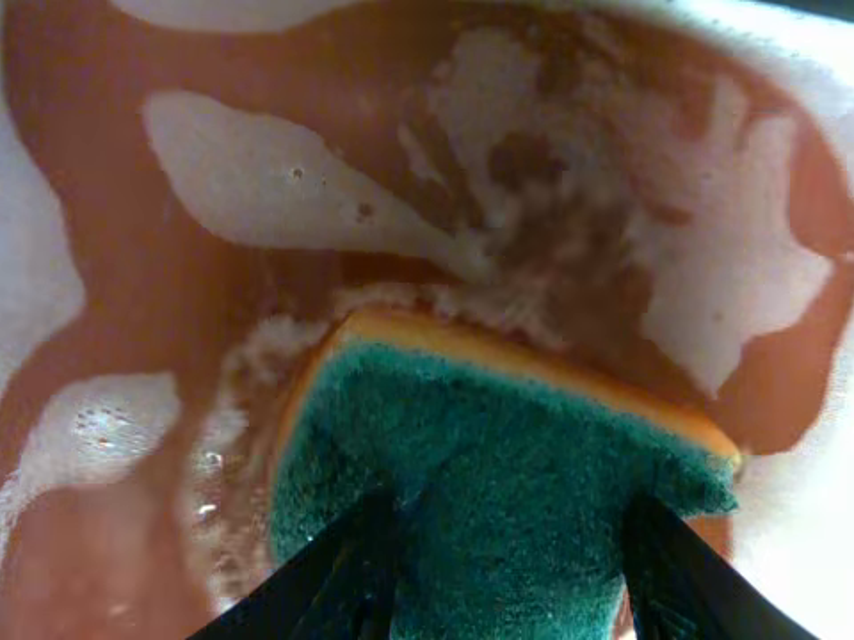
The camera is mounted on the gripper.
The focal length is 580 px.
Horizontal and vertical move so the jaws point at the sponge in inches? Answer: right by 0.1; up by 0.6
